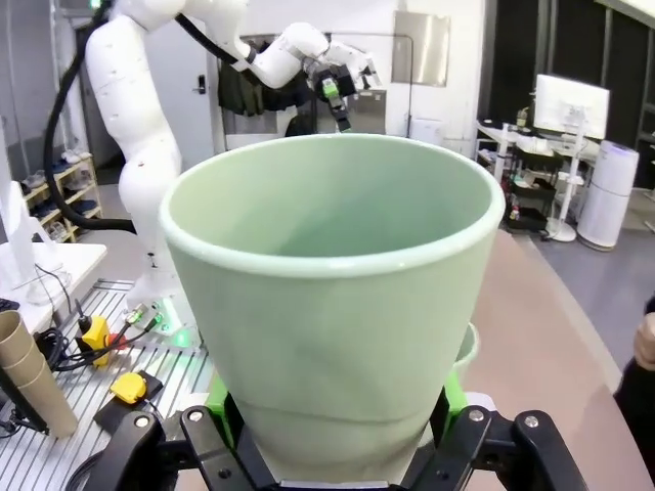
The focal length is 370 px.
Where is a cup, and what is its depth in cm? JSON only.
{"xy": [364, 291], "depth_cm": 5.8}
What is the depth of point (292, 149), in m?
0.12
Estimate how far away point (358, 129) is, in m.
3.98
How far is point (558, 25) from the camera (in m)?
3.17
